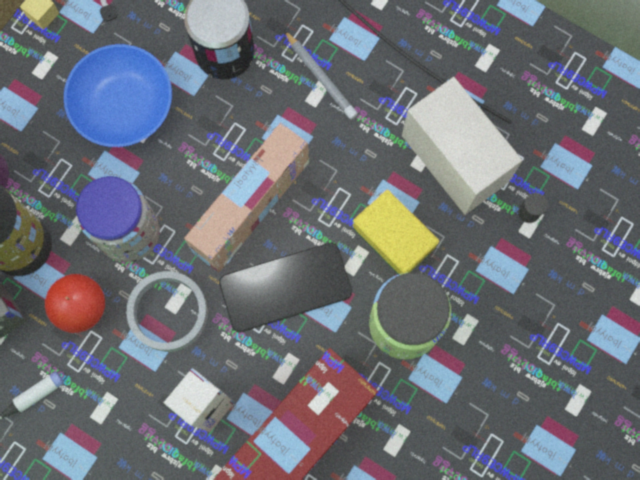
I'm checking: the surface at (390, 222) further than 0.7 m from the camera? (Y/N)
Y
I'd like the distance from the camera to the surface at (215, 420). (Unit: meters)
approx. 1.20 m
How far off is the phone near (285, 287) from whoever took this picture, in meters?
approx. 1.26 m
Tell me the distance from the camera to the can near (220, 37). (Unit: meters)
approx. 1.22 m
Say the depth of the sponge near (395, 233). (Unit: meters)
approx. 1.25 m
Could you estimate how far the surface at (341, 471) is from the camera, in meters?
approx. 1.23 m
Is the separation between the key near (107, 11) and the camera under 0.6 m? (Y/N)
N
